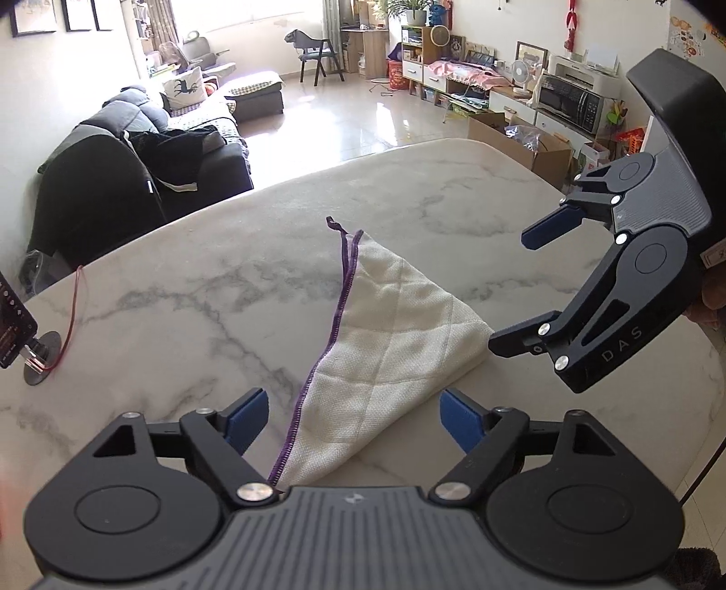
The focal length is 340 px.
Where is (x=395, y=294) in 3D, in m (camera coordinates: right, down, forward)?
(0.036, -0.016, 0.289)

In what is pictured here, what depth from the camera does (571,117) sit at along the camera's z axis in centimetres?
146.2

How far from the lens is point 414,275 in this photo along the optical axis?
30.3cm

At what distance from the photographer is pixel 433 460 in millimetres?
220

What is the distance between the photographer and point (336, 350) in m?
0.27

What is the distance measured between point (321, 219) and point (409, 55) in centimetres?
340.6

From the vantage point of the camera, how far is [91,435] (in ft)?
0.77

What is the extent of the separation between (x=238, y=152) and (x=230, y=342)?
1030mm

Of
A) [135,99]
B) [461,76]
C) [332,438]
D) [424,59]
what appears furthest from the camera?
[424,59]

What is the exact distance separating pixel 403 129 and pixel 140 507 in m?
2.78

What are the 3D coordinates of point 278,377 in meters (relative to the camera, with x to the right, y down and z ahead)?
(-0.062, 0.053, 0.270)

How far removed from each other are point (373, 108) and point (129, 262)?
118.68 inches

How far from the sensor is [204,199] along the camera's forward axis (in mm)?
1039

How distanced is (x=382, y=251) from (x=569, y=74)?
6.859 feet

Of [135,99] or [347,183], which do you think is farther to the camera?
[135,99]

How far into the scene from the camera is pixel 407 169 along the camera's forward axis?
465 millimetres

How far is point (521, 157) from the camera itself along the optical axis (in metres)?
1.53

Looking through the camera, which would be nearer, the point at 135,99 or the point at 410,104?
the point at 135,99

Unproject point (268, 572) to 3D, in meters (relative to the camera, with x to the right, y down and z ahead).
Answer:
(-0.013, 0.039, 0.039)

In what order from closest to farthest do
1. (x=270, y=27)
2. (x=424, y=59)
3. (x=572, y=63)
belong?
1. (x=572, y=63)
2. (x=424, y=59)
3. (x=270, y=27)

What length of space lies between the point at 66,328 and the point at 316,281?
1.126 ft

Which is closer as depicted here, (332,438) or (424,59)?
(332,438)

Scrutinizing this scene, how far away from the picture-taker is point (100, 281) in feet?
1.22
